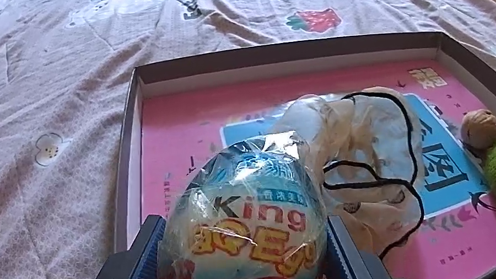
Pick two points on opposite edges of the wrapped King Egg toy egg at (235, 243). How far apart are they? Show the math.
Actual size ≈ 4.7 cm
Opposite edges: (165, 232), (323, 258)
Size in the image = √((323 - 165)² + (258 - 232)²) = 160 px
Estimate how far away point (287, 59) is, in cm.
28.7
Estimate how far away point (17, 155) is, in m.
0.22
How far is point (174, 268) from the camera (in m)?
0.09
